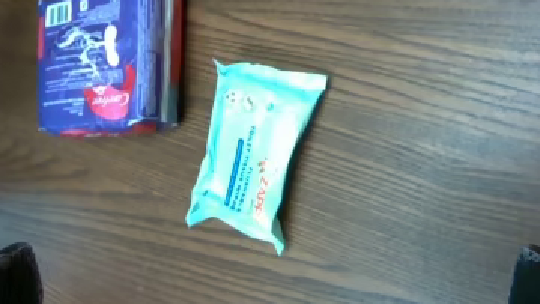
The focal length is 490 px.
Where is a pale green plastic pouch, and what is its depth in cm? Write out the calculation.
Position in the image: (265, 100)
Endpoints: (241, 231), (271, 68)
Size in the image = √((271 − 241)² + (231 − 68)²) = 166 px
True size ≈ 11.9 cm
Distance from the camera = focal length × true size ÷ size in the image = 490 × 11.9 ÷ 166 = 35.1 cm
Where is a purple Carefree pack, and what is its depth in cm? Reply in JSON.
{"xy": [112, 24], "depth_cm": 37.7}
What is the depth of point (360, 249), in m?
0.331
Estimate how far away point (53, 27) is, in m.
0.410
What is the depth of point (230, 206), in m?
0.350
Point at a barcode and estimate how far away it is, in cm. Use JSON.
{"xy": [57, 11], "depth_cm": 41.0}
